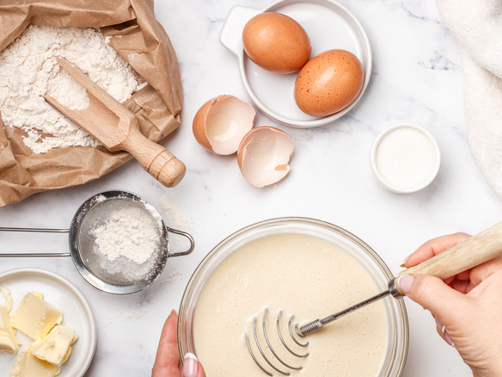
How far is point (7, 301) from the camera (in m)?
0.655
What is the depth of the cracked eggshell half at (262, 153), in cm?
66.0
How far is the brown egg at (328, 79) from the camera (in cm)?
62.5
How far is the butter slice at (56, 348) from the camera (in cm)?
63.4
